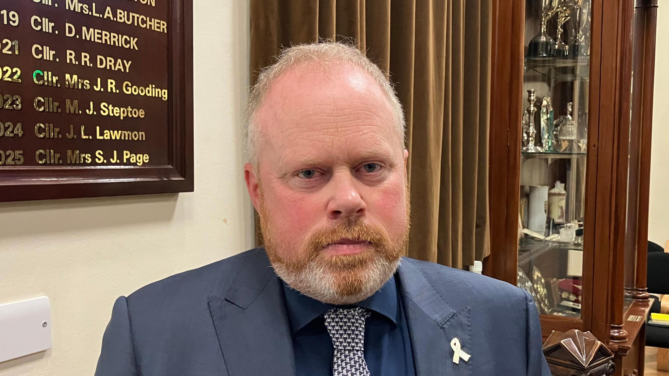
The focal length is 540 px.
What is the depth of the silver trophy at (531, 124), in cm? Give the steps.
Edges: (531, 89), (531, 152)
True size ≈ 28.5 cm
Apparent size = 152 − 89 = 63 px
Distance from the camera = focal length × true size ÷ apparent size = 540 × 28.5 ÷ 63 = 244.3 cm
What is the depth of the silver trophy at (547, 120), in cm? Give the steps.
Edges: (547, 96), (547, 152)
True size ≈ 25.4 cm
Apparent size = 152 − 96 = 56 px
Distance from the camera = focal length × true size ÷ apparent size = 540 × 25.4 ÷ 56 = 244.9 cm
